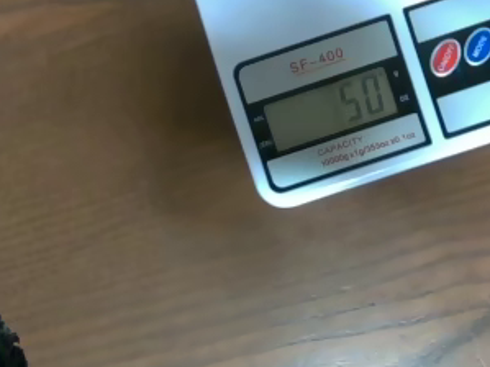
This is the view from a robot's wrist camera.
**Question:** Within the camera frame, is the display situated up or down from the white scale at (403, 31)?
**Answer:** down

**Question:** Would you say the display is wider than 0.3 inches?
**Answer:** Yes.

**Question:** Which horizontal direction should the display be moved so that it is in the centre of the image, not off to one side?
**Answer:** left

**Question:** Picture the camera frozen in place: which way must the white scale at (403, 31) move to reach the horizontal centre of the image?
**Answer:** left

